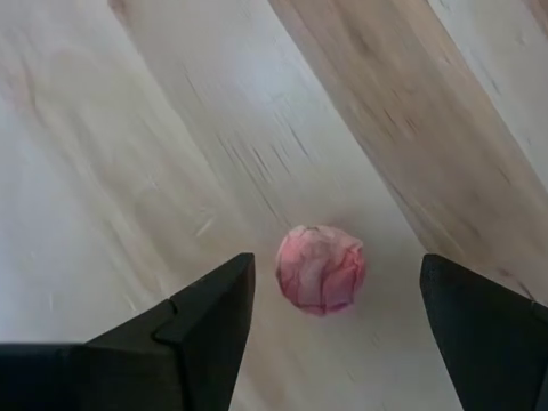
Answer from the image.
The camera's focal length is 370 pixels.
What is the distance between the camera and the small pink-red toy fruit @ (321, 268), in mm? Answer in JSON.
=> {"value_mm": 99}
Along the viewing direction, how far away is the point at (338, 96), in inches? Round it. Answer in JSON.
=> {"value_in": 5}
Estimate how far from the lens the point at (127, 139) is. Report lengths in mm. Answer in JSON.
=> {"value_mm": 121}
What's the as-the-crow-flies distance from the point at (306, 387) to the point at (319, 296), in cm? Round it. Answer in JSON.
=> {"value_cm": 4}
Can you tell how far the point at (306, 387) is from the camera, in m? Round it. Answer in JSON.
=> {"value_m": 0.11}
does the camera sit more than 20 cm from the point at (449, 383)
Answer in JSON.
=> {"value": false}
